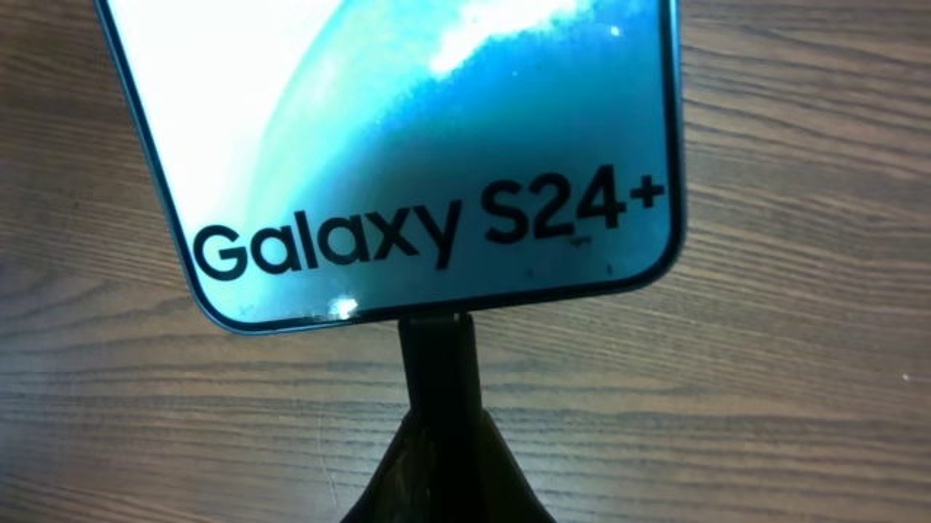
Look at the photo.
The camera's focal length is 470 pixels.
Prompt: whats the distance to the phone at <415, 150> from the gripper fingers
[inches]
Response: 2.3 in

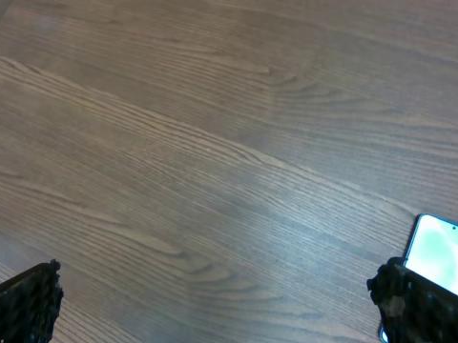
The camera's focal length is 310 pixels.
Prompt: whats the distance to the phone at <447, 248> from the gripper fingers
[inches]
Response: 15.4 in

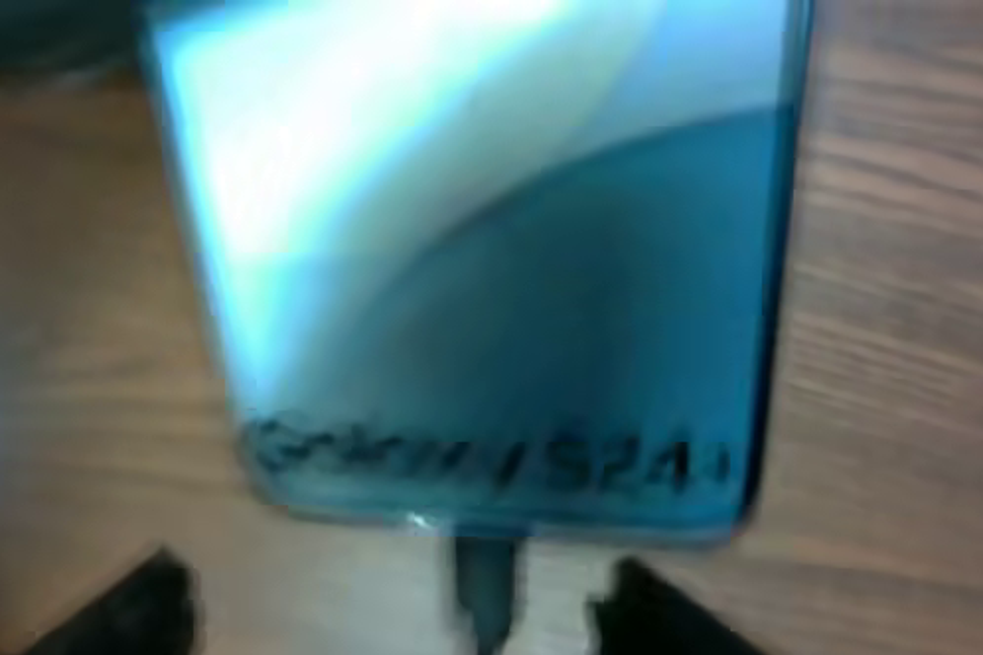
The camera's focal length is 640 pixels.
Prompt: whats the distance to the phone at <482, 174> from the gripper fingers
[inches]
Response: 2.4 in

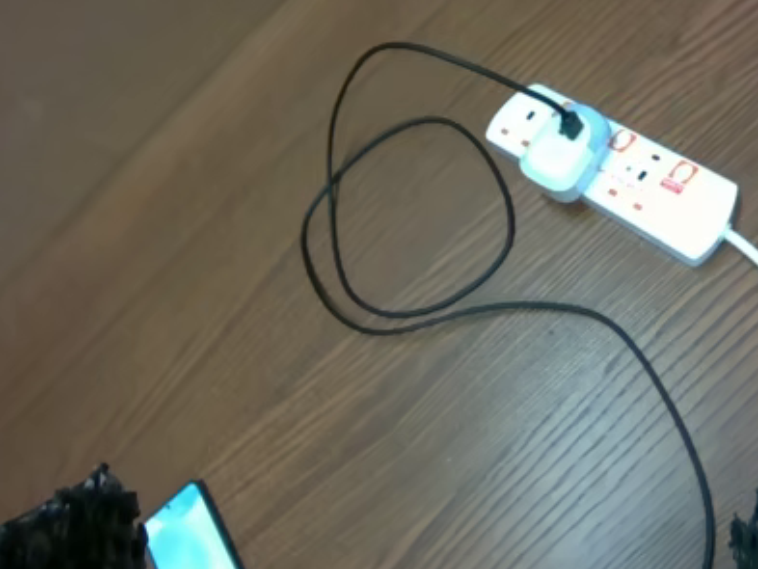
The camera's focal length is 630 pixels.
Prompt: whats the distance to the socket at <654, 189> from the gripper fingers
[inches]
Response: 16.2 in

